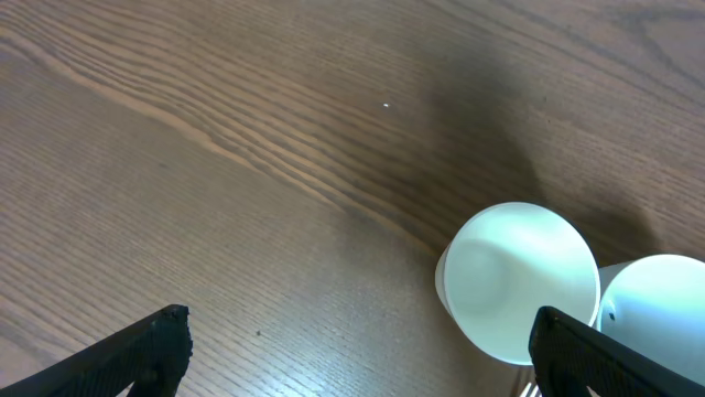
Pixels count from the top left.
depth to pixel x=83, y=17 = 323 mm
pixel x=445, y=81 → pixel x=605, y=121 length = 131 mm
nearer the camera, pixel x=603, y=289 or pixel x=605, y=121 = pixel x=603, y=289
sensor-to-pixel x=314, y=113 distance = 293 mm
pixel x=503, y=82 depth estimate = 294 mm
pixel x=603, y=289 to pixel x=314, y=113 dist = 227 mm
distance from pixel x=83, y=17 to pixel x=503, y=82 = 378 mm
